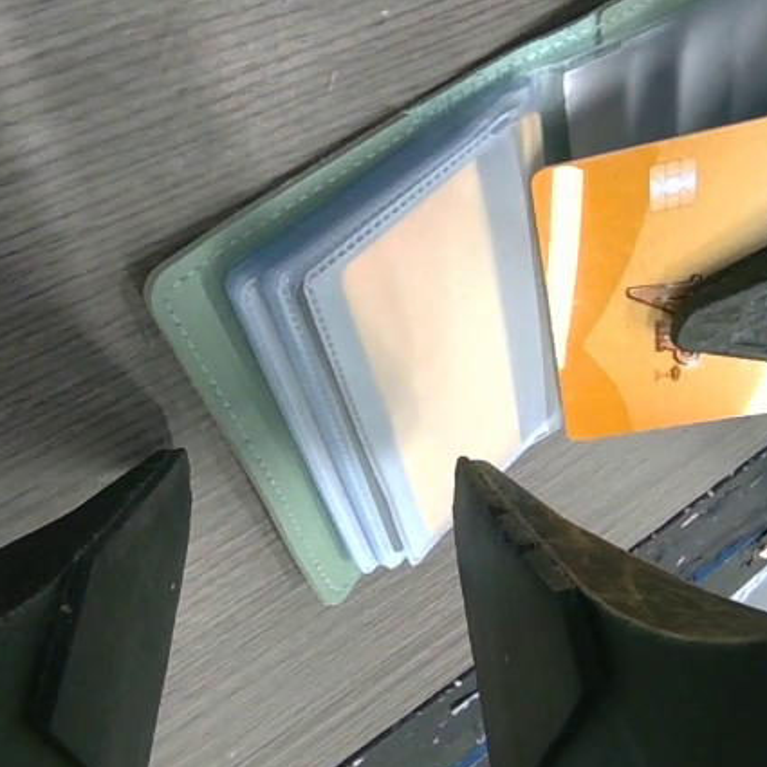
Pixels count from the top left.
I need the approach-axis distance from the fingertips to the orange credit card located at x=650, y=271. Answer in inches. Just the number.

1.7

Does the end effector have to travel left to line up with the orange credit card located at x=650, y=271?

no

